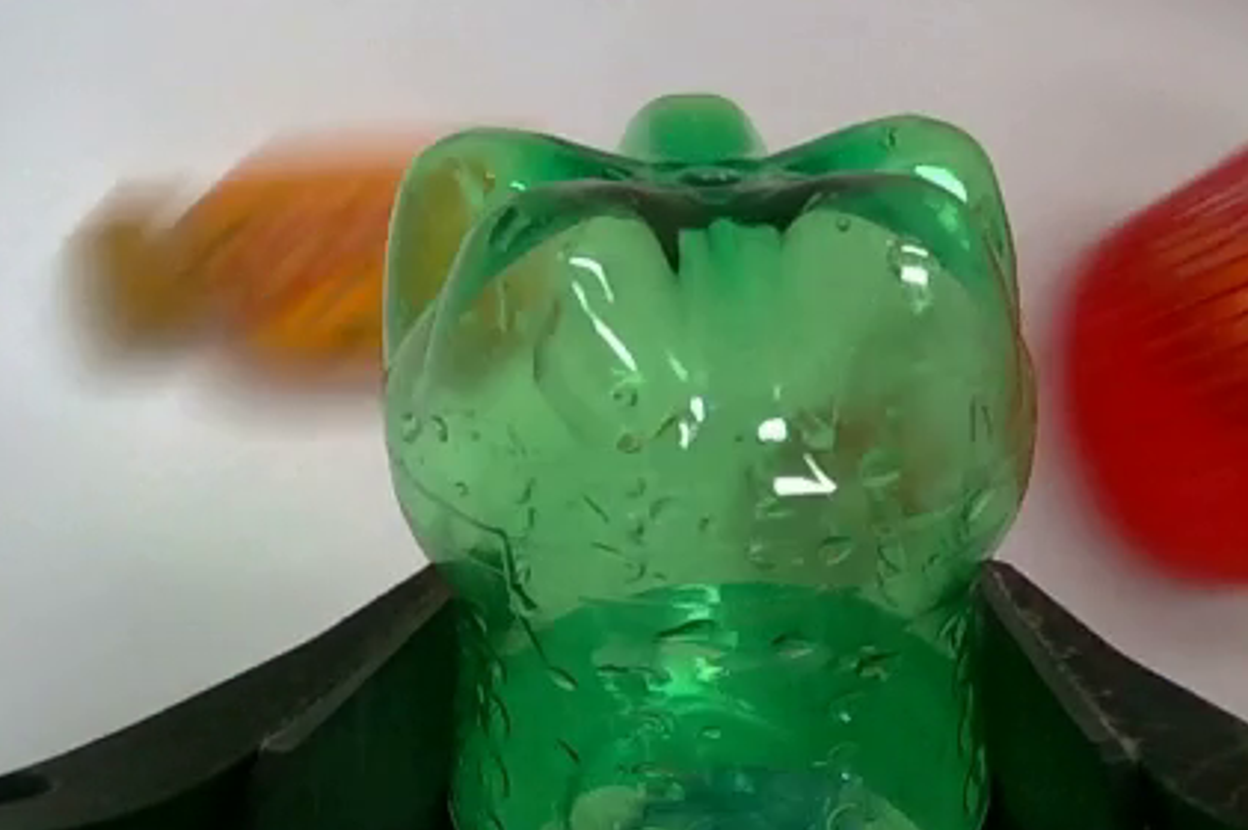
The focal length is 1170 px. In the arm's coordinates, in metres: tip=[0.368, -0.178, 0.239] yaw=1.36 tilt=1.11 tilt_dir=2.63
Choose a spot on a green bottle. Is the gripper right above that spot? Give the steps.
Green bottle: pixel (712, 594)
Where the gripper would land: (727, 583)
Error right in the image: about -0.021 m
Error up in the image: about -0.002 m
Image right, in the arm's axes = (cos(yaw), sin(yaw)) = (cos(1.36), sin(1.36)) = (0.209, 0.978)
Image up, in the arm's axes = (-sin(yaw), cos(yaw)) = (-0.978, 0.209)
Move = error right * image right + error up * image up = -0.021 * (0.209, 0.978) + (-0.002) * (-0.978, 0.209) = (-0.002, -0.021) m
Goal = tip + move = (0.368, -0.178) + (-0.002, -0.021) = (0.366, -0.199) m
Distance to move = sqrt((-0.002)^2 + (-0.021)^2) = 0.021 m
Lined up (within 0.02 m)? 0.021 >= 0.02, so no
